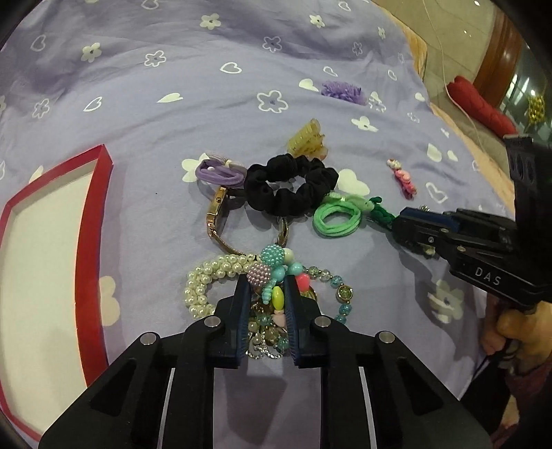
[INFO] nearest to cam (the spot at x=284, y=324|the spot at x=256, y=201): the spot at x=284, y=324
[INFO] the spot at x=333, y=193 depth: 6.7 inches
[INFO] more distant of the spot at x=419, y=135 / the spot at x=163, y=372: the spot at x=419, y=135
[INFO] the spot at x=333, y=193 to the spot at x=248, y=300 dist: 4.5 inches
